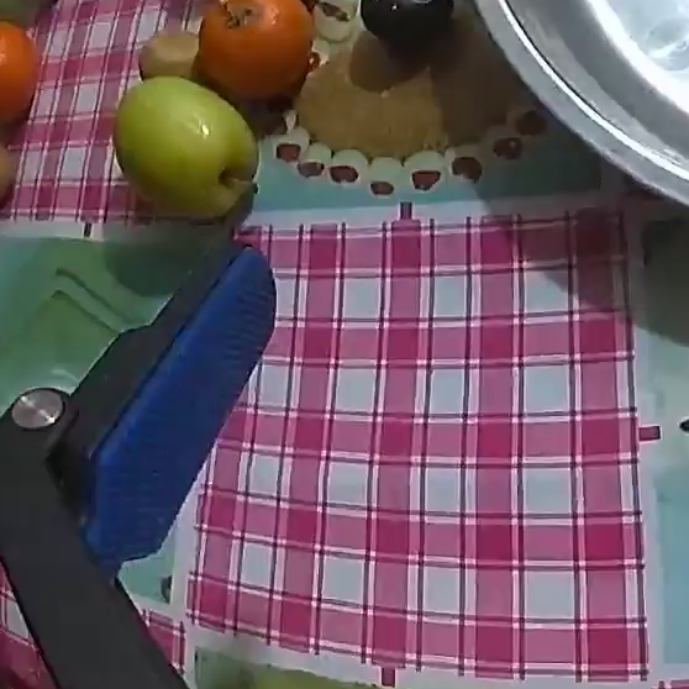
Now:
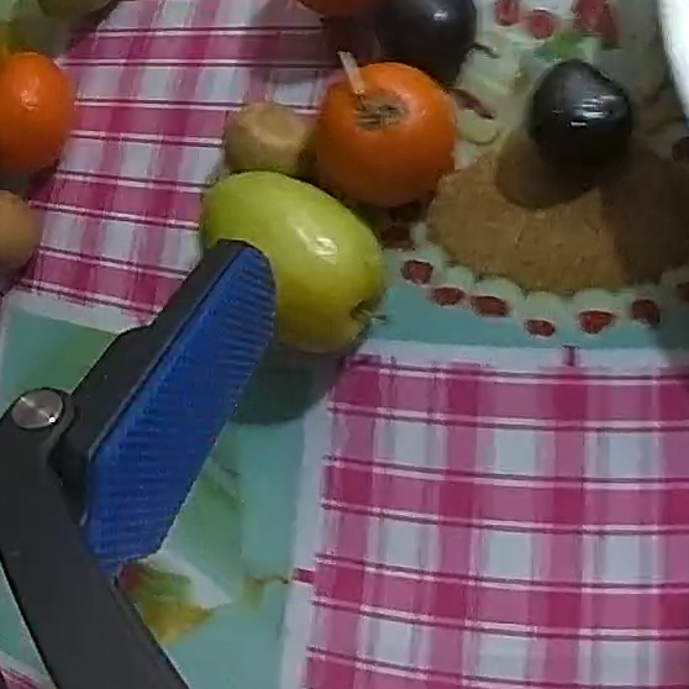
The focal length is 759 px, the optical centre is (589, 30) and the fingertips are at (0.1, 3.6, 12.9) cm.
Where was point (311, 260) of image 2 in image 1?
[188, 137]
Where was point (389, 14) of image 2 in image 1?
out of view
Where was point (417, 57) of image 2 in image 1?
out of view
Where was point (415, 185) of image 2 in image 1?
[279, 78]
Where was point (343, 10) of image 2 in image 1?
out of view
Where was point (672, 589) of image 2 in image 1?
[488, 419]
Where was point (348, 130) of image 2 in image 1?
[219, 33]
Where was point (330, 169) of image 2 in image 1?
[212, 71]
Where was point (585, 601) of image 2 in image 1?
[416, 431]
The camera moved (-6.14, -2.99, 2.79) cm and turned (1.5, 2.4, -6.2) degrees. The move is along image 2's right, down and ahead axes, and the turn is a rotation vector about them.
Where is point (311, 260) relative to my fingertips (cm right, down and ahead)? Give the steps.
Match in image 1: (188, 137)
Lens distortion: too large to triangulate
Depth ≈ 15.5 cm
Right of the camera ≈ -6.2 cm
Down from the camera ≈ 5.1 cm
Offset = (right, down, depth) - fingertips = (-6.2, 5.1, 15.5) - (0.1, 3.6, 12.9) = (-6.3, 1.5, 2.6) cm
Between the fingers? no
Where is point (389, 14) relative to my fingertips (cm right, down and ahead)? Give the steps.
Match in image 1: out of view, so can't triangulate
Depth ≈ 20.2 cm
Right of the camera ≈ -5.5 cm
Down from the camera ≈ -0.4 cm
Offset = (right, down, depth) - fingertips = (-5.5, -0.4, 20.2) - (0.1, 3.6, 12.9) = (-5.6, -4.0, 7.3) cm
Between the fingers? no
